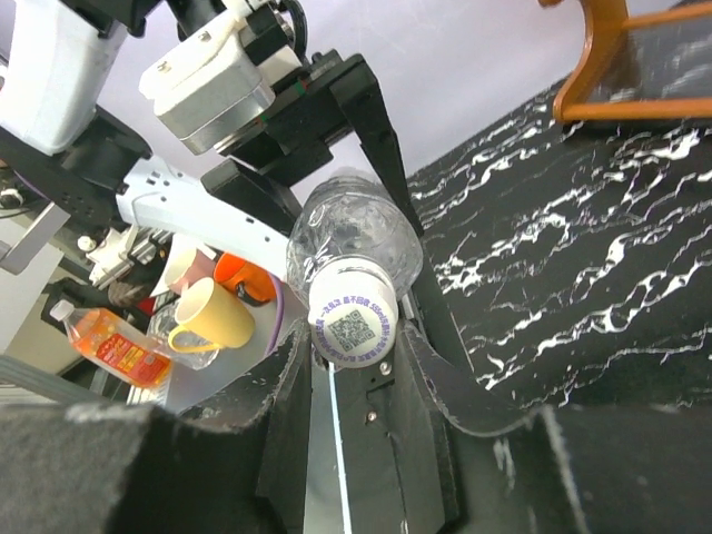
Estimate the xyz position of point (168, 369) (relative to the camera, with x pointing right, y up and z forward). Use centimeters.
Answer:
(-34.6, -17.7, 78.2)

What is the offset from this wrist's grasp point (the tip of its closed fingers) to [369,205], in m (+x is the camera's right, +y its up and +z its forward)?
(0.006, 0.047, 0.032)

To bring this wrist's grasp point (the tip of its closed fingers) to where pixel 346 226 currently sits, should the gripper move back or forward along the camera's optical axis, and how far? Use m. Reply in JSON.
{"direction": "forward", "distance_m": 0.026}

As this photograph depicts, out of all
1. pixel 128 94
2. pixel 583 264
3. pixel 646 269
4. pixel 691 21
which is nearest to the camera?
pixel 646 269

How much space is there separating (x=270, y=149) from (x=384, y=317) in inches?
6.35

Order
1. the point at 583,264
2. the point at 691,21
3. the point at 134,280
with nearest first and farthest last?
the point at 583,264 < the point at 691,21 < the point at 134,280

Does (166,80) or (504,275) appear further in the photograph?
(504,275)

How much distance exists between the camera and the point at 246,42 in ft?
0.534

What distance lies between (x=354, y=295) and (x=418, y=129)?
2.081ft

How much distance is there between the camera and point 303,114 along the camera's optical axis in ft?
0.743

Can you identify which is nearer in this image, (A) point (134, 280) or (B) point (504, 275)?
(B) point (504, 275)

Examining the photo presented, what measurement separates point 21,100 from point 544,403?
0.499 meters

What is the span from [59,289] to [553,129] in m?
2.600

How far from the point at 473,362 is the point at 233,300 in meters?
0.386

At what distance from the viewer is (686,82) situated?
0.490m

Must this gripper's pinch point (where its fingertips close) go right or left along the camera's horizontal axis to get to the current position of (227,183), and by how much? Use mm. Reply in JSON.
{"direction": "left", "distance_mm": 66}

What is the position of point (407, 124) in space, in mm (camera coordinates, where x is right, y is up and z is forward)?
(77, 240, 706)

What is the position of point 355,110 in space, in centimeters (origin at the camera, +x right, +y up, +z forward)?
(-0.3, 8.1, 21.8)

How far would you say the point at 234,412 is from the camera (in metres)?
0.074

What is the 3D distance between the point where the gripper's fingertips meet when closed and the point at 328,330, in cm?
1.4

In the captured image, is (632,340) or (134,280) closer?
(632,340)

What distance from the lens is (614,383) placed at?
0.357 m

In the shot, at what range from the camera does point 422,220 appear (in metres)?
0.625

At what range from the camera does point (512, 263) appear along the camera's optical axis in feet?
1.606

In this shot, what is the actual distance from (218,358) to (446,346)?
16.08 inches

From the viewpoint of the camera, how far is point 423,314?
0.526m

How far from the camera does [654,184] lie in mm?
443
